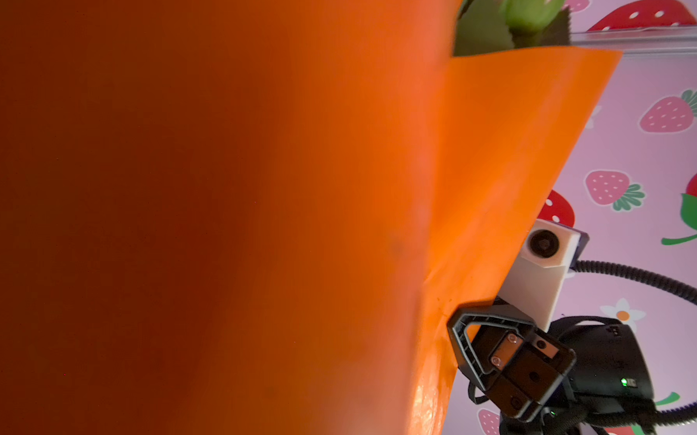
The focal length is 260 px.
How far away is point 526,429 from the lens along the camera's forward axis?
0.26m

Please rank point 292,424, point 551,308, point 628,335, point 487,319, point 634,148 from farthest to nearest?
point 634,148 → point 628,335 → point 551,308 → point 487,319 → point 292,424

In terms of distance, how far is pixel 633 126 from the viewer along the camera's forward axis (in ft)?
1.80

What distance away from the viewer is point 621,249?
548mm

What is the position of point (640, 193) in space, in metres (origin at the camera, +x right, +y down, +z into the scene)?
(0.573, -0.044, 0.539)

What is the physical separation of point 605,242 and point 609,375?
46.1 cm

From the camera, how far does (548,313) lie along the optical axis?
0.705 feet

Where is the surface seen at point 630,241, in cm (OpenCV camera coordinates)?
(56.2, 4.5, 54.2)

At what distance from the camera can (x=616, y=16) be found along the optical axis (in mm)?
514

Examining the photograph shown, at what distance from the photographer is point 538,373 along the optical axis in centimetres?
20.1

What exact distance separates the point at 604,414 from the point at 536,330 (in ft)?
0.36

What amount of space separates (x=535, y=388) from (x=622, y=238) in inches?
21.45

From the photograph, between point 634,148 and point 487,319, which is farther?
point 634,148

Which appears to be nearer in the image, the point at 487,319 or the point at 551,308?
the point at 487,319

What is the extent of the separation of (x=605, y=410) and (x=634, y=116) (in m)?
0.58

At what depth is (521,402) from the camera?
19.5 cm

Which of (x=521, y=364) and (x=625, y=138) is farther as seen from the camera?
(x=625, y=138)

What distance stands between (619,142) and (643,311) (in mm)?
316

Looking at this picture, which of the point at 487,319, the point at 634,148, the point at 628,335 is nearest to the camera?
the point at 487,319

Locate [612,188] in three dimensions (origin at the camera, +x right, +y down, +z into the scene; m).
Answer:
(0.537, -0.053, 0.558)

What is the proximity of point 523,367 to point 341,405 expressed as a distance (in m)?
0.20

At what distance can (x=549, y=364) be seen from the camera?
0.20 m

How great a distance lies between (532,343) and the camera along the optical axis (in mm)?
209
